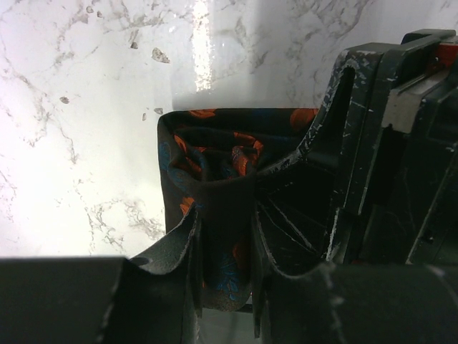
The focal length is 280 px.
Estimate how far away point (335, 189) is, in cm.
9.5
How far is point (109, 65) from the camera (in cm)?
16.8
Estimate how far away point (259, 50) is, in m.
0.15
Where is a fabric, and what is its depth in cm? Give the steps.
Position in the image: (213, 150)
Edges: (237, 109), (237, 308)
Apparent span = 308 − 109 = 199 px
Actual span ≈ 10.9 cm
Distance from the camera = focal length × actual span / apparent span = 280 × 10.9 / 199 = 15.3 cm
